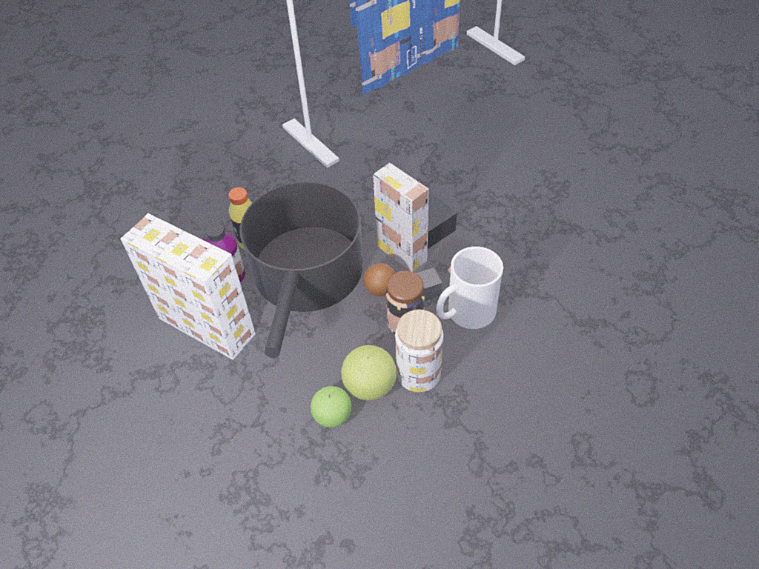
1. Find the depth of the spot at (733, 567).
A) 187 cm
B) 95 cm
B
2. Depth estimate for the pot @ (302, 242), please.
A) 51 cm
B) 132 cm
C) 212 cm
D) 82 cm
B
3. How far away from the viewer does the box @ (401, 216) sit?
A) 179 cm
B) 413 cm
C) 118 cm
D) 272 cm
C
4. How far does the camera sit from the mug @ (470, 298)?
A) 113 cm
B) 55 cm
A
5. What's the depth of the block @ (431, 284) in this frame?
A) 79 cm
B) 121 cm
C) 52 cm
B
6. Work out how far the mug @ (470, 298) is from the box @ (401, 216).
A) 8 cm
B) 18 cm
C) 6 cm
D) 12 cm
B
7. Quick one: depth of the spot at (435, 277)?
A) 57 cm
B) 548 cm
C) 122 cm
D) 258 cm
C
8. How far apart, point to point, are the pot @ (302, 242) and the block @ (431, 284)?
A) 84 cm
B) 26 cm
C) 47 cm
B
